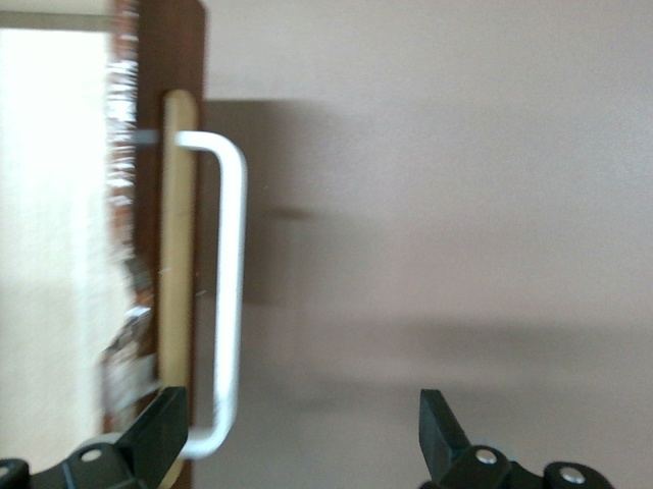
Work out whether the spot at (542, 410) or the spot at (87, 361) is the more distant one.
spot at (542, 410)

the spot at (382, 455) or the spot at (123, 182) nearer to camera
spot at (123, 182)

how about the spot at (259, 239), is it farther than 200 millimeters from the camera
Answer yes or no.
yes

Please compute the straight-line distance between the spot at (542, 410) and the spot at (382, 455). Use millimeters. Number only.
140

